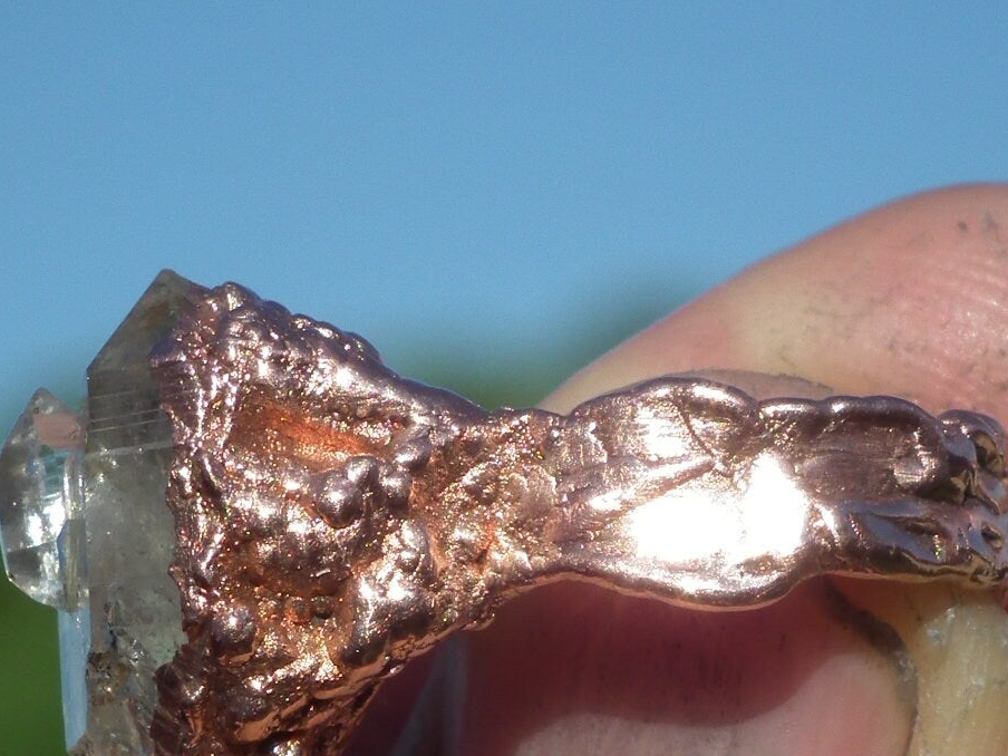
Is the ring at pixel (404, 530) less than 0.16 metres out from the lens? Yes.
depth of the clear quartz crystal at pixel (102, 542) Depth: 8.2 centimetres.
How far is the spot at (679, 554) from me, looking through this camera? 7.8 centimetres, roughly.
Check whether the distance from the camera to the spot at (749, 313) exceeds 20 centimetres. No.
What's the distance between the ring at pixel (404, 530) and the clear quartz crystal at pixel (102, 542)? ~1.0 centimetres
